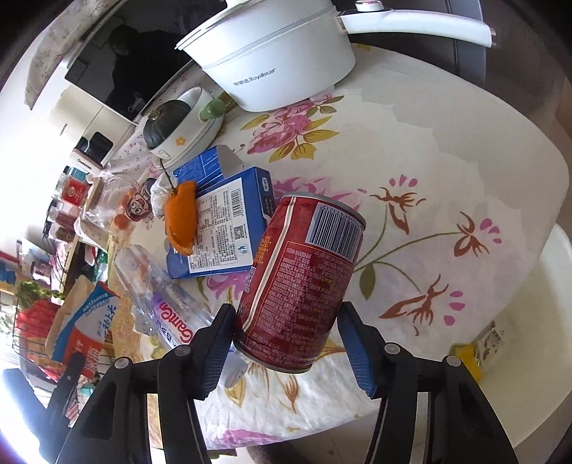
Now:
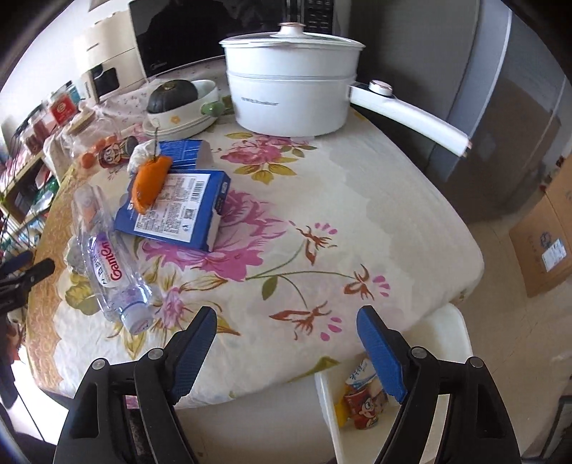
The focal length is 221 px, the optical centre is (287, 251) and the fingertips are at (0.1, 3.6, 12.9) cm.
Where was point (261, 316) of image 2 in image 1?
[370, 319]
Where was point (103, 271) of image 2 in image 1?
[172, 336]
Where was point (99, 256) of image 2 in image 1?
[161, 321]
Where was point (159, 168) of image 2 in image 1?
[184, 197]
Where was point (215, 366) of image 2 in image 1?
[332, 393]
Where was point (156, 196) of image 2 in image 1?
[196, 227]
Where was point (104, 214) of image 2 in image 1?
[154, 269]
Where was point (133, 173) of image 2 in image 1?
[161, 216]
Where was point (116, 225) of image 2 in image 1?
[170, 274]
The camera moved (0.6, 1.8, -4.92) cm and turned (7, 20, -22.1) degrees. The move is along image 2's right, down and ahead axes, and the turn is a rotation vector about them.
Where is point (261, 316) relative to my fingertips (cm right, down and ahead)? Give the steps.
Match in image 1: (370, 319)
Lens distortion: too large to triangulate
Estimated depth ≈ 19.9 cm
Right of the camera ≈ -2.4 cm
Down from the camera ≈ 6.1 cm
Offset = (right, down, depth) − fingertips = (-2.4, 6.1, 19.9) − (0.1, 3.6, 12.9) = (-2.5, 2.5, 7.0) cm
Would the fingertips close on that exact spot? no
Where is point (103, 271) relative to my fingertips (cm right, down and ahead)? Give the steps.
Match in image 1: (172, 336)
Lens distortion: too large to triangulate
Estimated depth ≈ 15.5 cm
Right of the camera ≈ -17.5 cm
Down from the camera ≈ 1.9 cm
Offset = (right, down, depth) − fingertips = (-17.5, 1.9, 15.5) − (0.1, 3.6, 12.9) = (-17.6, -1.7, 2.6) cm
Would the fingertips close on that exact spot? no
